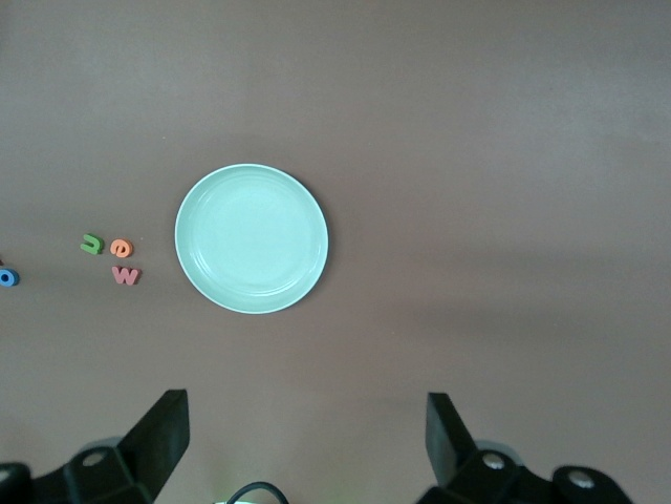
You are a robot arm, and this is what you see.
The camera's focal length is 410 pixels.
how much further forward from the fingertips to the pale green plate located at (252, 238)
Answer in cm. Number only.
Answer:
39.0
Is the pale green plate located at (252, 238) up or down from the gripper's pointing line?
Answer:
up
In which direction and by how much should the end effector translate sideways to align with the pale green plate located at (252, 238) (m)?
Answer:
0.101 to the left
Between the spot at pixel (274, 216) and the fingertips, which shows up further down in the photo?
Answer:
the fingertips
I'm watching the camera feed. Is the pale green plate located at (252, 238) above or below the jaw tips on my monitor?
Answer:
above
